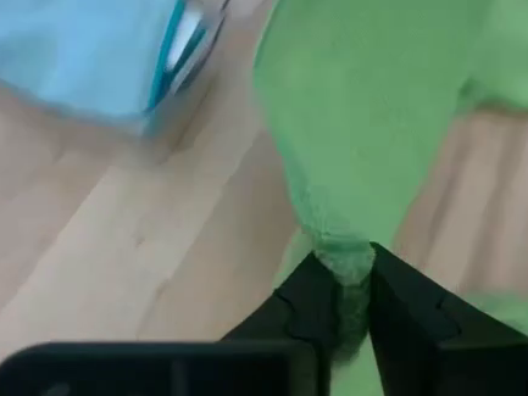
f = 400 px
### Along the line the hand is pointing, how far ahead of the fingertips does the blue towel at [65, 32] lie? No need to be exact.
approximately 0.23 m

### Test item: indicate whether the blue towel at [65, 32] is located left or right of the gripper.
left

